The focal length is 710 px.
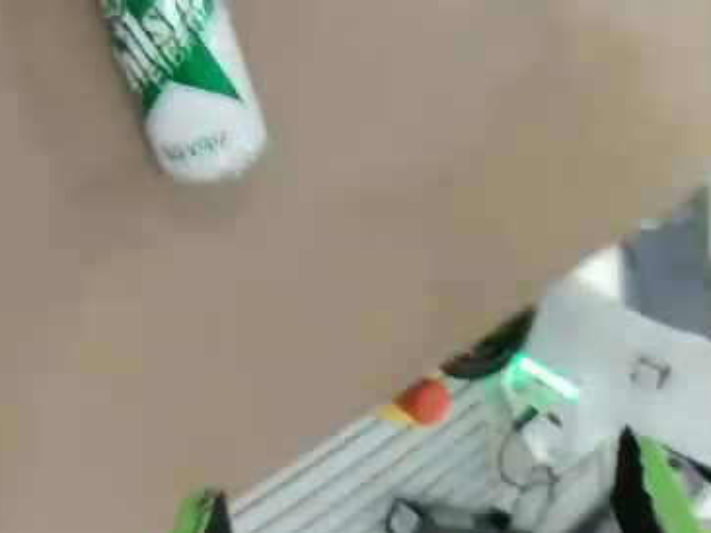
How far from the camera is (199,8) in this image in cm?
27.7

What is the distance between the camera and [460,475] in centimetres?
74.8

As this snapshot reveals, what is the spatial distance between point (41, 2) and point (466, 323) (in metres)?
0.345

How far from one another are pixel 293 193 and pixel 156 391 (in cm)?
13.2

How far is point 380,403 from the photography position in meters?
0.469

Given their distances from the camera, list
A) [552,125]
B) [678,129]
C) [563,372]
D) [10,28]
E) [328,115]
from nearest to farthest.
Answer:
[10,28] < [328,115] < [552,125] < [678,129] < [563,372]

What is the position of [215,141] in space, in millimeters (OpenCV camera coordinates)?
(-61, -54, 300)

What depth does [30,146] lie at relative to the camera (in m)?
0.303

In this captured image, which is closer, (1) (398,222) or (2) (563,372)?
(1) (398,222)

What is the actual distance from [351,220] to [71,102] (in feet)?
0.584

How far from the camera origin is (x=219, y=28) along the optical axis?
288 mm

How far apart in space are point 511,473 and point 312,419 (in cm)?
42.4

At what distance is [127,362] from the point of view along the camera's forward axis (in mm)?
359

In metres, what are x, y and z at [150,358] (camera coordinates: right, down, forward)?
(-0.110, 0.049, 0.366)

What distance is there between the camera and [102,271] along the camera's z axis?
13.35 inches

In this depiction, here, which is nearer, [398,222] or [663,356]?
[398,222]

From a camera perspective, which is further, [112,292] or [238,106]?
[112,292]

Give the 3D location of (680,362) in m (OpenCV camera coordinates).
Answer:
(0.302, 0.089, 0.607)

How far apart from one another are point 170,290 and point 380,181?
14.2 cm

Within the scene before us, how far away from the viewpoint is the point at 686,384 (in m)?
0.593

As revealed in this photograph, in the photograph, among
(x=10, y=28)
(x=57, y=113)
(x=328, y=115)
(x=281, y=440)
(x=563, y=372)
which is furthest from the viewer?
(x=563, y=372)

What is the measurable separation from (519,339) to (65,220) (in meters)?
0.494

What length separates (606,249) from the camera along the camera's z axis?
573mm
